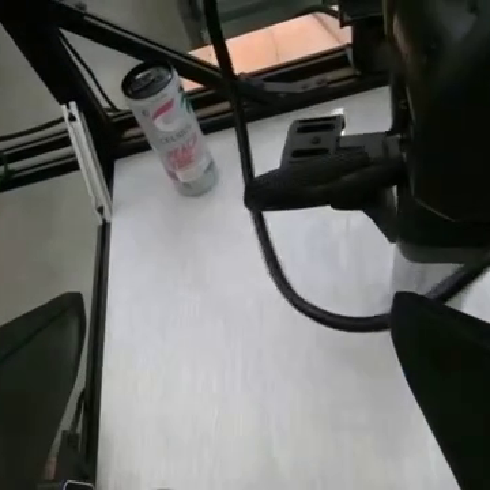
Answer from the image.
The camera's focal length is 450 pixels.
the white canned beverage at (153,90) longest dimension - 0.157 m
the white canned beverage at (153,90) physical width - 0.053 m
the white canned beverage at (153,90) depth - 0.420 m
